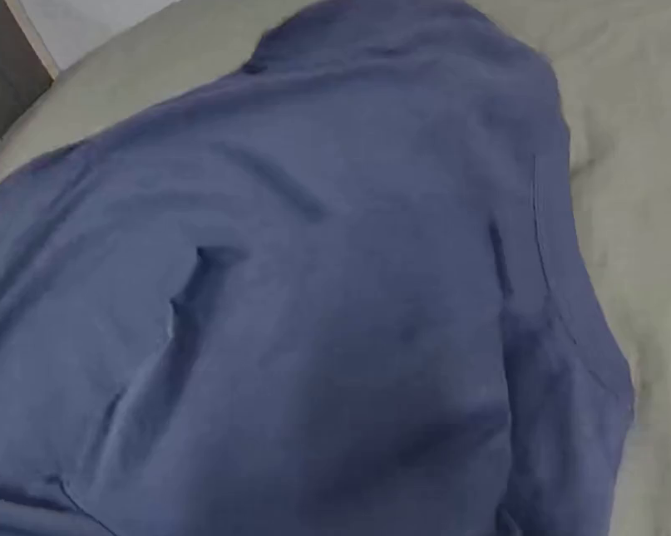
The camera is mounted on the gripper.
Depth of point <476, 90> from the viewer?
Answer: about 11.3 inches
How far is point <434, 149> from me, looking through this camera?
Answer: about 10.3 inches
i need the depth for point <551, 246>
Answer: about 7.8 inches
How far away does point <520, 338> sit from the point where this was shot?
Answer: about 6.8 inches
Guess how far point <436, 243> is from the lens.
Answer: about 8.7 inches
